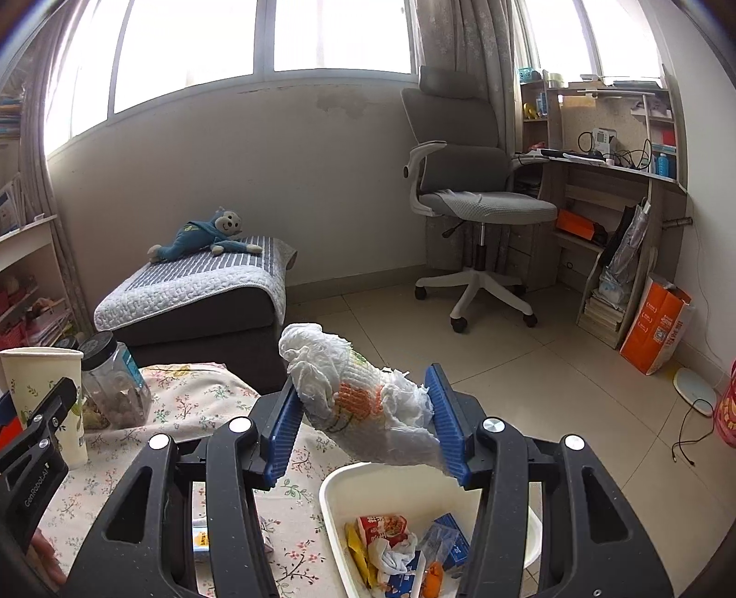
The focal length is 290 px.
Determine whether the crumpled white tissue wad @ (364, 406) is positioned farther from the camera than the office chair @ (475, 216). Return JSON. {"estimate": false}
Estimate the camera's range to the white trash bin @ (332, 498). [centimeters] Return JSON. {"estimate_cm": 29.0}
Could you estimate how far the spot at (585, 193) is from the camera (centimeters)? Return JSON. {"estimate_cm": 104.4}
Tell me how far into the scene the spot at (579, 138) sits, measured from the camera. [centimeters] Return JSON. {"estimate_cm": 97.9}
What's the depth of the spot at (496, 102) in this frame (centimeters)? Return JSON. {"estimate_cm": 105.5}
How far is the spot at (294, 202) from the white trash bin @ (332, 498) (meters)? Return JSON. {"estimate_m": 1.132}
